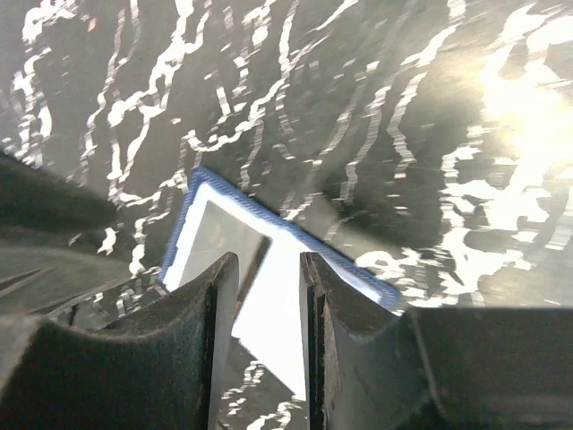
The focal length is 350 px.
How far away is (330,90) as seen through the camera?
194 mm

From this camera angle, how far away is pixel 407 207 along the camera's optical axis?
0.192m

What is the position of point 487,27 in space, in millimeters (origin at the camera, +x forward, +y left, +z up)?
(158, -91, 87)

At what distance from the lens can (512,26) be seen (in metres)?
0.154

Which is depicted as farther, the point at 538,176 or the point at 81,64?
the point at 81,64

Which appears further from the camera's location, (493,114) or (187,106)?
(187,106)

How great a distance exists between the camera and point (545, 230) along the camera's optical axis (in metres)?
0.168

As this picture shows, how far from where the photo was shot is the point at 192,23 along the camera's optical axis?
219 millimetres

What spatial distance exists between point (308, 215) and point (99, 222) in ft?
0.415

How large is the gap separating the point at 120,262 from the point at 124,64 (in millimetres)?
154

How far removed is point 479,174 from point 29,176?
228mm

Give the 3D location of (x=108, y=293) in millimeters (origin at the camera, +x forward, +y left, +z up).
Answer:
(325, 166, -70)

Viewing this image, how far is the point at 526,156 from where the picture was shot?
0.537 feet

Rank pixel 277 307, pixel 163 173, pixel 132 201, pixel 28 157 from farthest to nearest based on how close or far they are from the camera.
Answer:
1. pixel 28 157
2. pixel 132 201
3. pixel 163 173
4. pixel 277 307

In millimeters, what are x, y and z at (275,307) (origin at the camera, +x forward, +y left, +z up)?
(229, 8, -58)

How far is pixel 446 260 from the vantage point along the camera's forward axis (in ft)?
0.626

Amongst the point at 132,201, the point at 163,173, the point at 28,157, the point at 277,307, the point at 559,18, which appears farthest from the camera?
the point at 28,157

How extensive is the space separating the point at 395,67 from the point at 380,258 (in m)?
0.104

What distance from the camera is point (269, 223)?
0.221 metres

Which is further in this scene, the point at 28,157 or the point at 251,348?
the point at 28,157

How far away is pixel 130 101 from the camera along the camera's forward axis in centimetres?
25.6

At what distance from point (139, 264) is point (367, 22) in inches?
9.70

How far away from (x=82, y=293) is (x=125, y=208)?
0.425 feet
